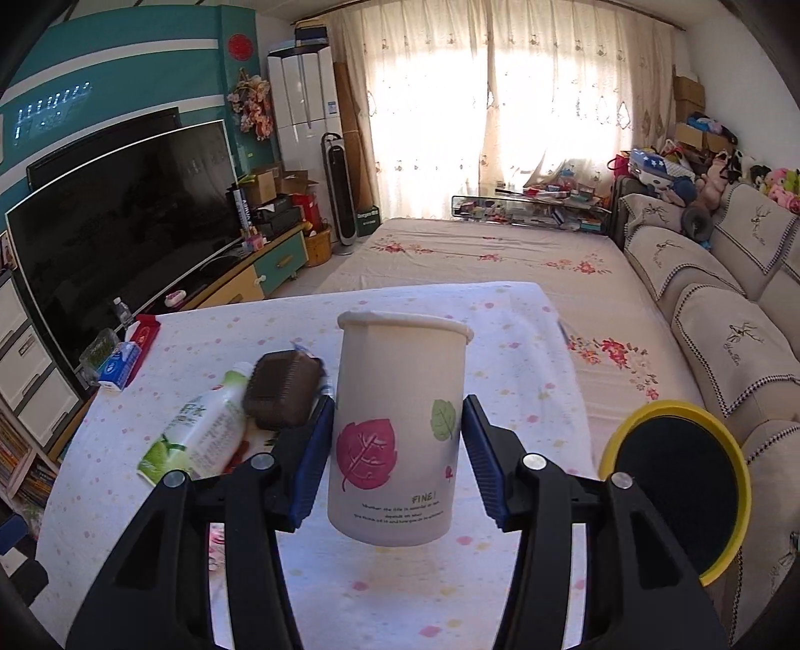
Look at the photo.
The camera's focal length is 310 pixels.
Prompt: For a two-finger grasp, how wide is the paper cup? Use mm.
Response: Maybe 43 mm.

Prompt: How much distance separates the camera from the paper cup? Use mm.
Response: Around 91 mm.

